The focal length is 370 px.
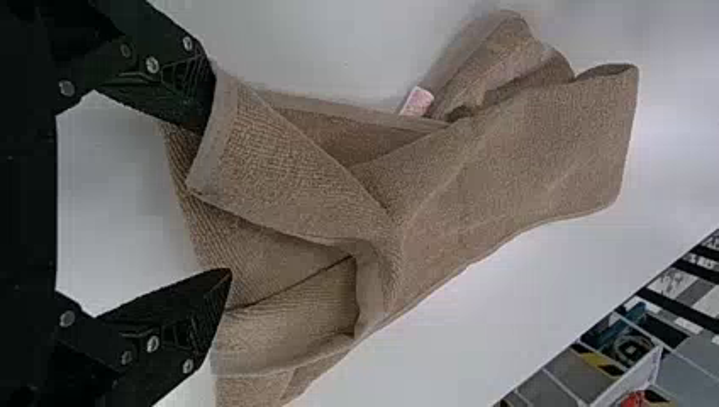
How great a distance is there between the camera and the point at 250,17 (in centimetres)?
20.1

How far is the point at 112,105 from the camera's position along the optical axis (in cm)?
18.6

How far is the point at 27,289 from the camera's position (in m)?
0.10

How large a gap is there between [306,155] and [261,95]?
5.0 cm

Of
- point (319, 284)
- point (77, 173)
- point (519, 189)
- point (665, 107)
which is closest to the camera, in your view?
point (77, 173)

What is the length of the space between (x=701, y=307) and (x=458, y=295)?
4288mm

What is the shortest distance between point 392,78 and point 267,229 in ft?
0.43

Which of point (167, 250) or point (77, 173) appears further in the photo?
point (167, 250)

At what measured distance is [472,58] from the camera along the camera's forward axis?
262 millimetres

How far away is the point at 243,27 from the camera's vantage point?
0.20m

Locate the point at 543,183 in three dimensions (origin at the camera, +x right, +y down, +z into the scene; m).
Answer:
(0.154, -0.015, 0.316)

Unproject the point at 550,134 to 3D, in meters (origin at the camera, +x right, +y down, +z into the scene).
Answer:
(0.148, -0.054, 0.293)

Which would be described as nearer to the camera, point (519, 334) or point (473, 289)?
point (473, 289)

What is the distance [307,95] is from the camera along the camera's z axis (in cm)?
23.1

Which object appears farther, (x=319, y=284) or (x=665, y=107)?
(x=665, y=107)

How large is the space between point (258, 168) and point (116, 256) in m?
0.10

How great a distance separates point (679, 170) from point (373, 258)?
51.3 centimetres

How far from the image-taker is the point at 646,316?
229.7cm

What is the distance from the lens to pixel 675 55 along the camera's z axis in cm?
41.5

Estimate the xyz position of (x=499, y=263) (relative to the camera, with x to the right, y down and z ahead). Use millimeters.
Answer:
(139, 64, 380)

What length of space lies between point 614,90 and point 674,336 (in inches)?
103.53

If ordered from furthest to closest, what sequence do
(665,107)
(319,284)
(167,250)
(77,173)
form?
(665,107) → (319,284) → (167,250) → (77,173)

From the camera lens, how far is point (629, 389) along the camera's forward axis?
169.0 cm
